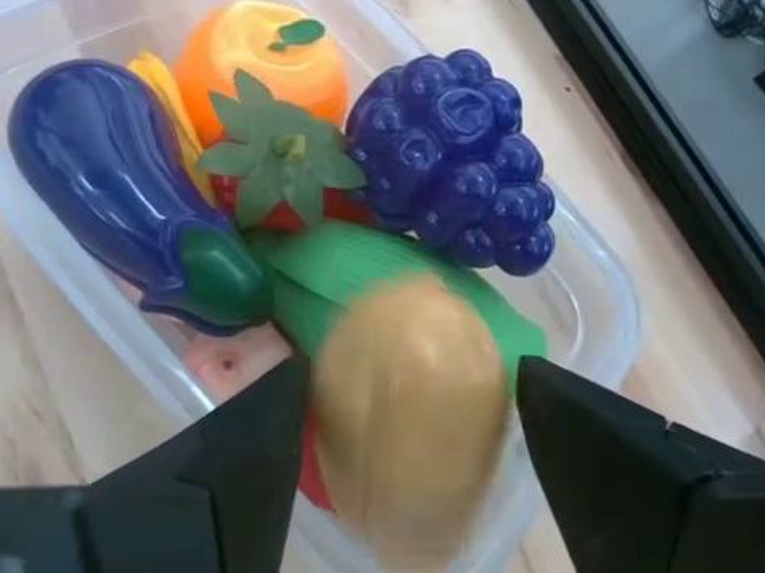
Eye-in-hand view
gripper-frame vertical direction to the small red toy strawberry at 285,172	up
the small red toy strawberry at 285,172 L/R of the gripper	left
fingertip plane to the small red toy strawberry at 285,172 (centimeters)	3.0
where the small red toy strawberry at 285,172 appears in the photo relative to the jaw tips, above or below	above
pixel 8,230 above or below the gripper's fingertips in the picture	above
